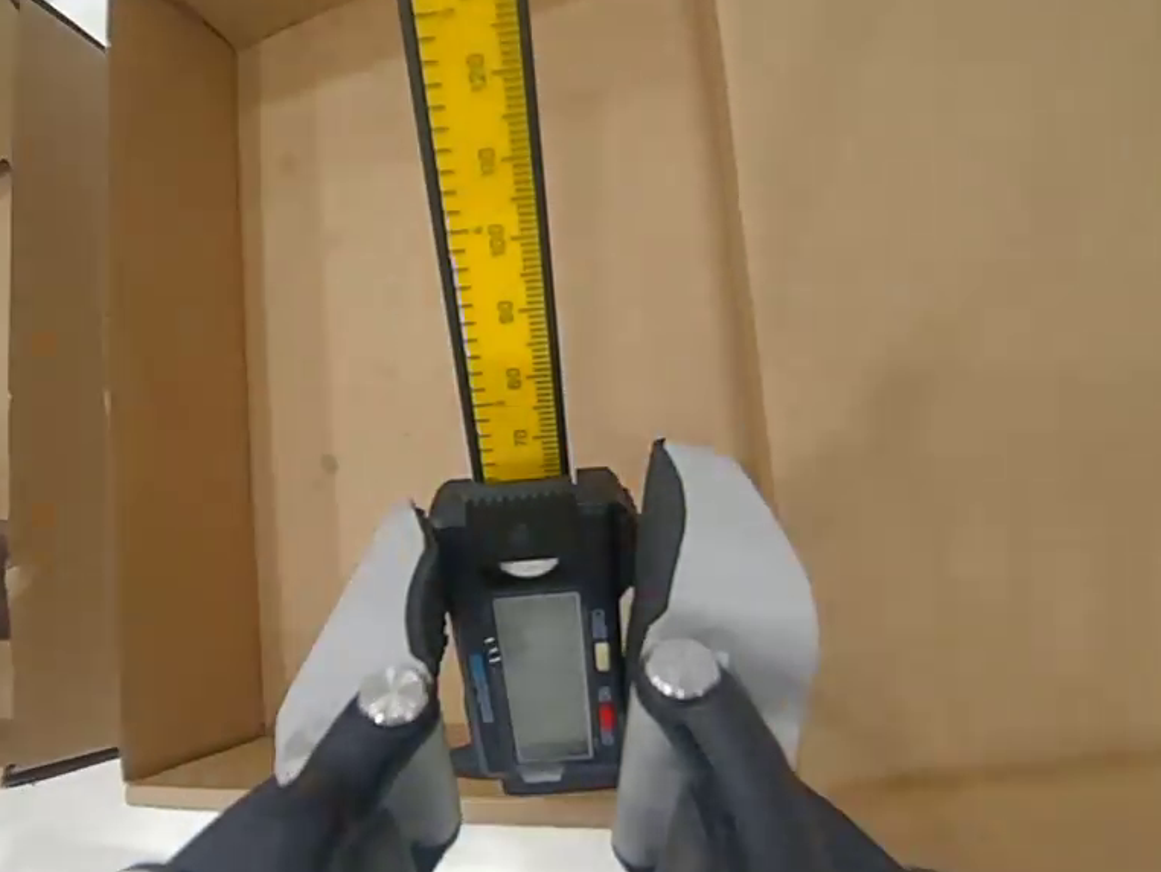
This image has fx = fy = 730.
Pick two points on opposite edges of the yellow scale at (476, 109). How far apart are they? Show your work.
Actual size ≈ 1.5 cm
Endpoints: (418, 118), (534, 101)
Size in the image = √((534 − 418)² + (118 − 101)²) = 117 px
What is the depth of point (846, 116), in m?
0.176
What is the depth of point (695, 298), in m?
0.245
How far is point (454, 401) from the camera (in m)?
0.273
